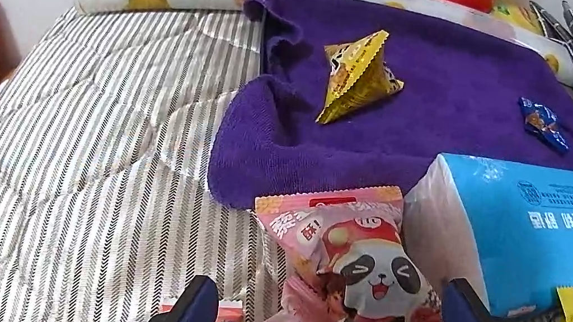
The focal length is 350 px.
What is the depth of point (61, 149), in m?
0.176
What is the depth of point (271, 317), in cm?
14.2
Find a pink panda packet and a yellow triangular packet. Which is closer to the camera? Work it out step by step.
Pink panda packet: at (369, 274), depth: about 12.0 cm
Yellow triangular packet: at (356, 72), depth: about 20.6 cm
Depths: 12.0 < 20.6
Closer to the camera: pink panda packet
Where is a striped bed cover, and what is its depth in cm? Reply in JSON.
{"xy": [71, 145], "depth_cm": 17.9}
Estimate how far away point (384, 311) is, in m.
0.121
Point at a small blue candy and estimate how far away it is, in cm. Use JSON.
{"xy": [544, 122], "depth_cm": 29.1}
